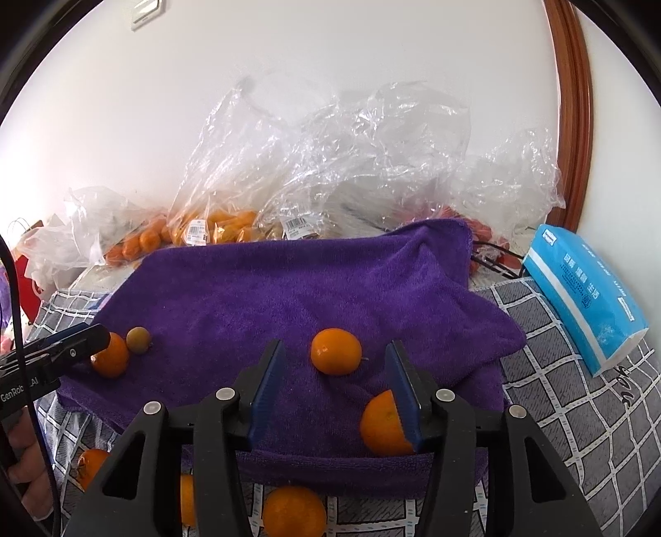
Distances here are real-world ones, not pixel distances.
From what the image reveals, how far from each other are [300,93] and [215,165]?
166 millimetres

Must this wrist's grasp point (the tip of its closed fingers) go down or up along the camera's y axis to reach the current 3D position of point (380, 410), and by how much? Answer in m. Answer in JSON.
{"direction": "down", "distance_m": 0.028}

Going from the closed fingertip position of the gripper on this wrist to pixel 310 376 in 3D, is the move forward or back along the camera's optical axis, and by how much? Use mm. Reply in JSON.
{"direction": "forward", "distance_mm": 31}

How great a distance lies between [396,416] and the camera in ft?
0.356

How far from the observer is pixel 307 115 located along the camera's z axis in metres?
0.317

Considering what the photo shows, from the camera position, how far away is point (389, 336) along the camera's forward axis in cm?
18.9

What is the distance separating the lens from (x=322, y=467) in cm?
9.1

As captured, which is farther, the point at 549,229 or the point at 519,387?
the point at 549,229

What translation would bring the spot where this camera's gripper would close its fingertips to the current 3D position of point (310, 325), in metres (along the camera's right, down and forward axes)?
(-0.021, -0.001, 0.071)

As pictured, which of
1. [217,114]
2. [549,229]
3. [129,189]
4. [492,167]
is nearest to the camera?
[549,229]

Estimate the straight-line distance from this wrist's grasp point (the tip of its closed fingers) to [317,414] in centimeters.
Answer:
4.6

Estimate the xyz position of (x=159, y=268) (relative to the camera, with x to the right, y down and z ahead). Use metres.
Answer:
(-0.207, -0.016, 0.249)

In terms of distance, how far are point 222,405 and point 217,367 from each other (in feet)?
0.397

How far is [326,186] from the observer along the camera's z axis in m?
0.263

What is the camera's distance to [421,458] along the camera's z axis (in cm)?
8.9

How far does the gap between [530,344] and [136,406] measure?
32.2cm

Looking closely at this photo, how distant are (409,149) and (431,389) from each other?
0.210 meters

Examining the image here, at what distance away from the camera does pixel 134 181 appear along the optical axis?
0.376 metres

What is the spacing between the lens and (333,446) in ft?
0.400

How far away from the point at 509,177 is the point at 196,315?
425mm

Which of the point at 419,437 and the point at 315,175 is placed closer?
the point at 419,437

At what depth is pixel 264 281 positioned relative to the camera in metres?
0.256

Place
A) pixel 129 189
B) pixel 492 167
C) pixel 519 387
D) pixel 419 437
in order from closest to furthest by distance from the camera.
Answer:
pixel 419 437, pixel 519 387, pixel 492 167, pixel 129 189

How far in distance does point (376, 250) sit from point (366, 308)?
0.065 meters

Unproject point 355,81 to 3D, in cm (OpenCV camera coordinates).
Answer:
(2.9, -29.5, 29.0)

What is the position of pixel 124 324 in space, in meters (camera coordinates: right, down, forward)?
(-0.211, 0.043, 0.187)
